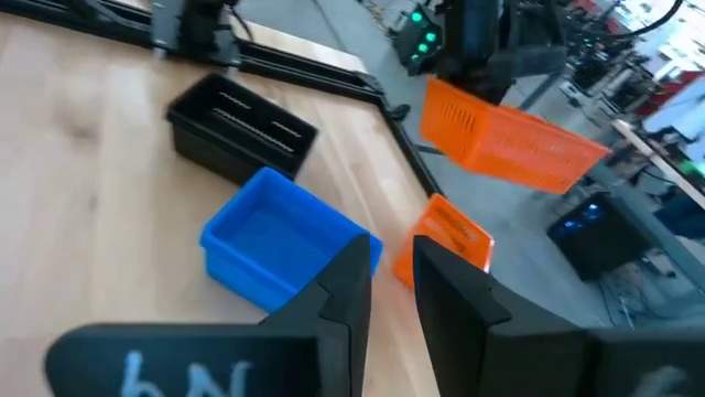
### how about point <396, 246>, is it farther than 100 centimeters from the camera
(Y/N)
N

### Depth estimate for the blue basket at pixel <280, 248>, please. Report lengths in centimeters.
39.4 centimeters, roughly.

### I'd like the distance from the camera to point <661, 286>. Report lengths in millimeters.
Depth: 2904 millimeters.

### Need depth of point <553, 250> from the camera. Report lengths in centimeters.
About 276.2 centimeters from the camera.

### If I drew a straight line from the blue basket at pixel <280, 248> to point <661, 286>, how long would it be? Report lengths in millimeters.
About 3702 millimeters apart.

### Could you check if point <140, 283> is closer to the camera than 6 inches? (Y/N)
N

